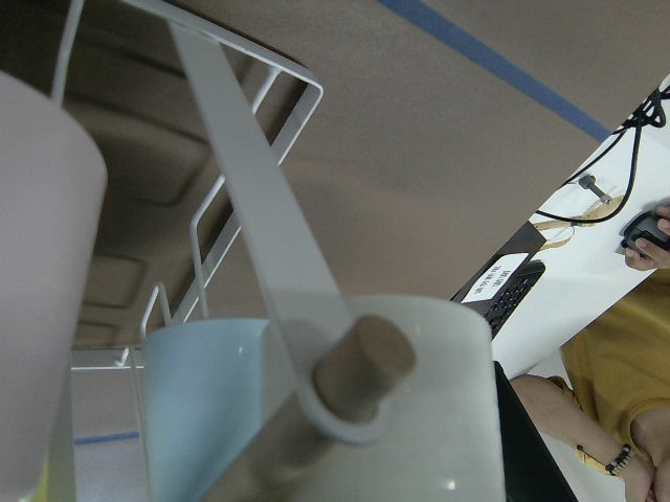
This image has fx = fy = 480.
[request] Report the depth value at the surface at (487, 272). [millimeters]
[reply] Around 537 millimeters
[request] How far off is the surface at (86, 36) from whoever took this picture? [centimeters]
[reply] Around 18.4 centimeters
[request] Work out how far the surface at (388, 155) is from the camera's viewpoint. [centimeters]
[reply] Around 29.6 centimeters
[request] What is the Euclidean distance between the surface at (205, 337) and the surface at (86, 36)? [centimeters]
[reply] Around 12.4 centimeters
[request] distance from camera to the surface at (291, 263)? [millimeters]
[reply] Around 115 millimeters
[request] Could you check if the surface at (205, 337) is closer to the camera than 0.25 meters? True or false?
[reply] True
